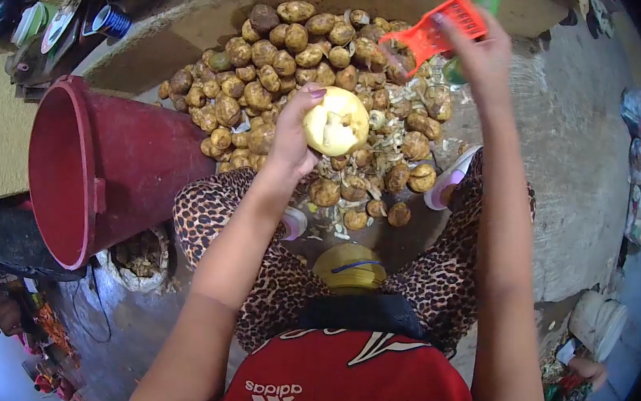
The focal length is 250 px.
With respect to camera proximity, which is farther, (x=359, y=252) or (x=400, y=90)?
(x=359, y=252)

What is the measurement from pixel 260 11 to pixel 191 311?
608 mm

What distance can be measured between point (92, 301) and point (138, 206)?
127.6cm

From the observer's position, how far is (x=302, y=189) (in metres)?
0.777

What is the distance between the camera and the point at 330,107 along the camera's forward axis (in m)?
0.243

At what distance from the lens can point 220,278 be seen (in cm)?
28.0

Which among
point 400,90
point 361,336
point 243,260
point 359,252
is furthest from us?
point 359,252

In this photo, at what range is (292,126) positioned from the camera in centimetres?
25.8

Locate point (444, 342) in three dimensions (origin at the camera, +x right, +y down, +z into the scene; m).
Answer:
(0.212, 0.230, 0.328)

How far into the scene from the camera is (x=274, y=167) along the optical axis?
28.2 centimetres

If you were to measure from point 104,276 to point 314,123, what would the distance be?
1.425 meters

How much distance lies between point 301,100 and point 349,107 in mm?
51

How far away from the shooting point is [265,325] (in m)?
0.366

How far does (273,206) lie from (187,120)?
1.804ft

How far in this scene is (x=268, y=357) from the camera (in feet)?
0.731

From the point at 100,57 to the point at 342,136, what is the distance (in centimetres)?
75.1

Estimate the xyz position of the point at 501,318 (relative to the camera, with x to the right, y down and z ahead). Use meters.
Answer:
(0.204, 0.126, 0.199)

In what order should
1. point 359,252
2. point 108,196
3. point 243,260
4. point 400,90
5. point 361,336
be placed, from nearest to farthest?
point 361,336, point 243,260, point 108,196, point 400,90, point 359,252

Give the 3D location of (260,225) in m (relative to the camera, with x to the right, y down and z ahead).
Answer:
(-0.073, 0.030, 0.299)

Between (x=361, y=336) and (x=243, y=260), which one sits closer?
(x=361, y=336)

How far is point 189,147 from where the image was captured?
24.54 inches

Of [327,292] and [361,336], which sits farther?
[327,292]

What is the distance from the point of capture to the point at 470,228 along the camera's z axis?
1.035 feet
